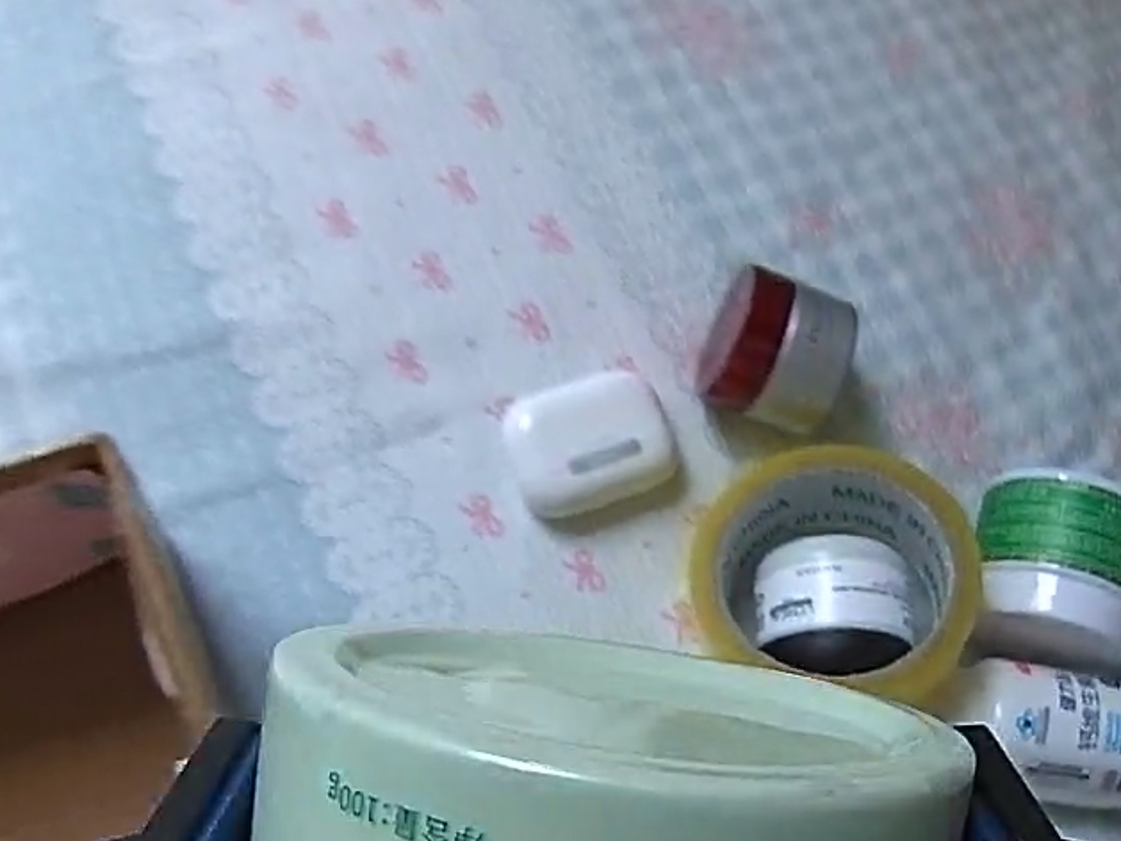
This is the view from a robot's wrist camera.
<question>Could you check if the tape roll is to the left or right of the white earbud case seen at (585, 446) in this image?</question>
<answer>right</answer>
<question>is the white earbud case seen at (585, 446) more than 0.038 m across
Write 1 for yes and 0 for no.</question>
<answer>1</answer>
